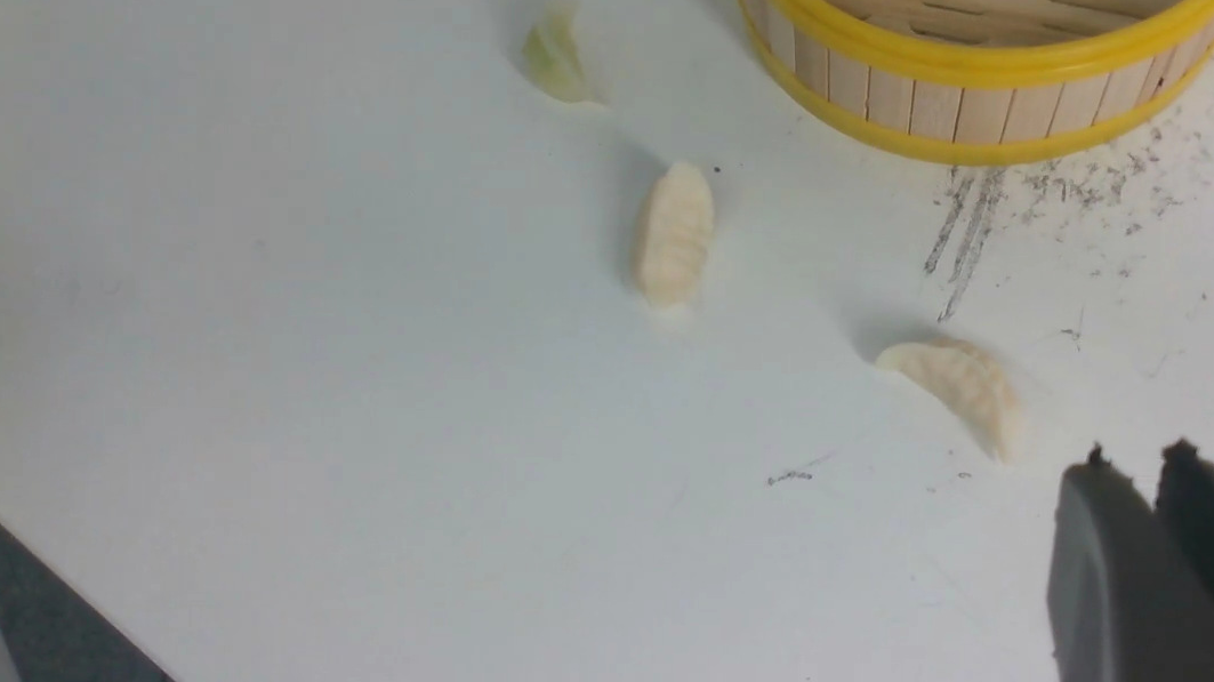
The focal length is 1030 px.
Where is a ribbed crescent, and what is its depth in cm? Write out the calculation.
Location: (959, 391)
Opposite edges: (910, 340), (1021, 428)
Size in the image = √((1021 − 910)² + (428 − 340)²) = 142 px
Physical size ≈ 5.2 cm
Distance = focal length × physical size ÷ size in the image = 1030 × 5.2 ÷ 142 = 37.7 cm
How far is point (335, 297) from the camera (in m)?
0.44
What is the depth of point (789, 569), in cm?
37.1
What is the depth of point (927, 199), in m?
0.43
